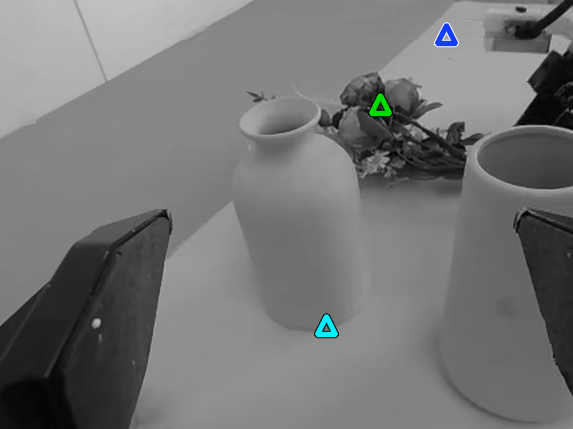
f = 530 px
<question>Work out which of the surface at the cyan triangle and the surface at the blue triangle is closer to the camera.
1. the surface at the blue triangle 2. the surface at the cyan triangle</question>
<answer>2</answer>
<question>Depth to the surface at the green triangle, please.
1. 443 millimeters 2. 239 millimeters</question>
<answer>1</answer>
